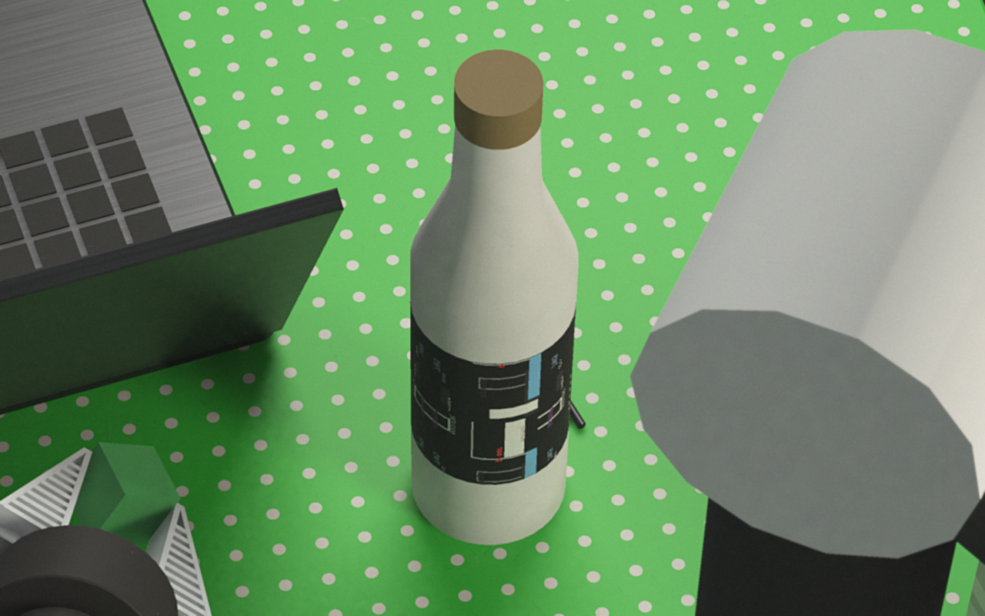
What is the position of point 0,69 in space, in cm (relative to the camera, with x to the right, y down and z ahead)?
(-20.7, -10.0, 141.0)

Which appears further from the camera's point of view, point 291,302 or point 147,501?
point 291,302

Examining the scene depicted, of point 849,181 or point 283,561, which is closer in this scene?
point 849,181

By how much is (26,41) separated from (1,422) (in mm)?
191

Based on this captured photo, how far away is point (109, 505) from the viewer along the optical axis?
116.7 centimetres

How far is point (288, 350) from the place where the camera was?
4.384 feet

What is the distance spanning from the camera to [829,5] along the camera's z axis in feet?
4.779

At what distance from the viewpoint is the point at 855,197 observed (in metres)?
0.601

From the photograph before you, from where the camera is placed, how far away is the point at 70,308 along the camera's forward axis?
116.3 centimetres

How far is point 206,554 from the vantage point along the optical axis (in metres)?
1.276

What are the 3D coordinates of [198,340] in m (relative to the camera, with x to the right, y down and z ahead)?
(-0.114, 0.013, 1.300)

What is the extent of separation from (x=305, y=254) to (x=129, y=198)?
0.611 ft

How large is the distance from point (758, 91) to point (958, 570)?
0.251 metres

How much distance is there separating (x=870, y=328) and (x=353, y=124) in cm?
84.1

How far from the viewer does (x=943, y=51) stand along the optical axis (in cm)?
62.3

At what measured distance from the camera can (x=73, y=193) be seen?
4.487ft

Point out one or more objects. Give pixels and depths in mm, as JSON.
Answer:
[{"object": "bottle", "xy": [492, 319], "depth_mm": 1171}]

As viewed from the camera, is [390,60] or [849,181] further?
[390,60]
